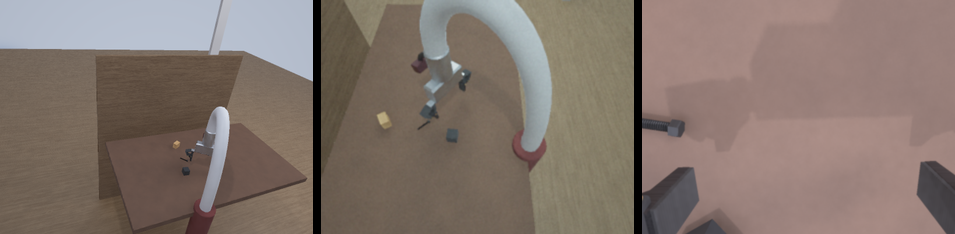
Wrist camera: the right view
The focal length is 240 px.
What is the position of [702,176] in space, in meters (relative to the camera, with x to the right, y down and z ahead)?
(-0.061, 0.038, 0.154)

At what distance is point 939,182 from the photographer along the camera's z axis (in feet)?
0.32

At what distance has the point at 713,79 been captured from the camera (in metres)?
0.13

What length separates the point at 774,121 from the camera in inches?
5.54

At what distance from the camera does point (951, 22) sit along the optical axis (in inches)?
4.77

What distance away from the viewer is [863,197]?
0.16m

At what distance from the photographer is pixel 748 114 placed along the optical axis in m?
0.14

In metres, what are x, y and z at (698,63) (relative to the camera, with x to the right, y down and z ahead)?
(-0.054, -0.030, 0.131)

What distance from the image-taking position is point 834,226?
165mm

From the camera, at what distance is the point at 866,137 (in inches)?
5.64

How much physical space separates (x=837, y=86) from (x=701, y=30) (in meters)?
0.08

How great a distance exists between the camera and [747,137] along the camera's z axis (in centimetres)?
14.4

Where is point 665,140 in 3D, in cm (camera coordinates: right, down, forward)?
(-8.0, 1.4, 14.6)
